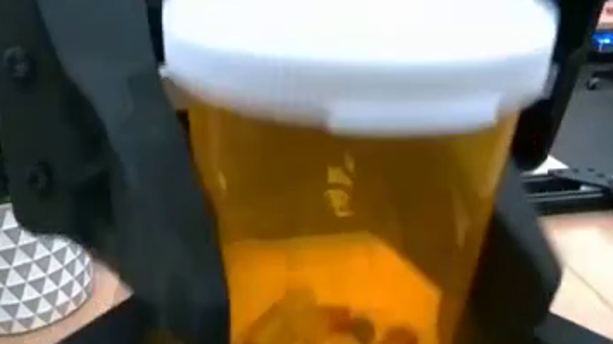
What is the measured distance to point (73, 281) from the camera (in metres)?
0.487

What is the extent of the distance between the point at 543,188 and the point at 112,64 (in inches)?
26.63

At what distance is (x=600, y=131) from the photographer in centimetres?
334.4

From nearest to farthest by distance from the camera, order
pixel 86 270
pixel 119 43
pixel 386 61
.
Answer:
1. pixel 386 61
2. pixel 119 43
3. pixel 86 270

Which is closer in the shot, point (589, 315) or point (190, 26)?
point (190, 26)

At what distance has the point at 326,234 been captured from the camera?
6.5 cm

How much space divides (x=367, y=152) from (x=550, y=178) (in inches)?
27.83

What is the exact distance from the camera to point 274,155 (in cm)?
6.1

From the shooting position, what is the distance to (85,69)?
0.092 metres

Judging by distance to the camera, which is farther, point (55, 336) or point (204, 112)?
point (55, 336)

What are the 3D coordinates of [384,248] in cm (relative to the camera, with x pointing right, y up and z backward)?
(0.9, -0.9, -6.6)

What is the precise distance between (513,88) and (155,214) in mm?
44

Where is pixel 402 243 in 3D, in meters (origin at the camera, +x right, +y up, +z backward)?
(0.011, -0.008, -0.066)

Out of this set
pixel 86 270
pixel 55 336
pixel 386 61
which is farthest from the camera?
pixel 86 270

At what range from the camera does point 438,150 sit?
0.061m

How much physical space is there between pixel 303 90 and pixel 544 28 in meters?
0.029

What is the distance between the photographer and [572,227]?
63.3 cm

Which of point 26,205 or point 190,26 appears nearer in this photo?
point 190,26

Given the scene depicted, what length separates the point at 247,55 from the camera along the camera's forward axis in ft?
0.184

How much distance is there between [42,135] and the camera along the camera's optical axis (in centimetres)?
10.6

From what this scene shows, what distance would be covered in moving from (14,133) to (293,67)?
76 millimetres

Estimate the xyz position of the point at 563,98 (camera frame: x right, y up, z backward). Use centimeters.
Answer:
(7.0, 2.0, -16.0)

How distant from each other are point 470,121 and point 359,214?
0.015 metres
